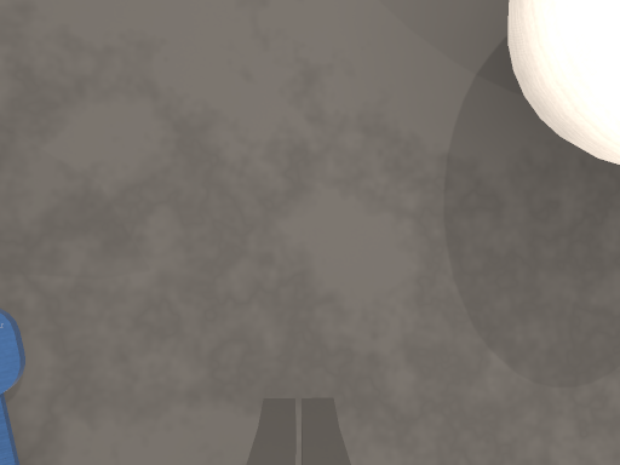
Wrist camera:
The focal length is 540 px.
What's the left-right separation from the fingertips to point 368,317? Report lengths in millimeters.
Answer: right: 17 millimeters
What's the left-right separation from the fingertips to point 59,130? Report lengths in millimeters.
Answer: left: 54 millimeters
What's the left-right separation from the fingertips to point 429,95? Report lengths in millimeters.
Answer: right: 33 millimeters
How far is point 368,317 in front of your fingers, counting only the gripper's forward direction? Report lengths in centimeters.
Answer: 3.2 centimeters
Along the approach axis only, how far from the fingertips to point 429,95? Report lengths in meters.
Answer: 0.065 meters
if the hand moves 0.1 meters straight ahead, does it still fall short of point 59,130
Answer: no
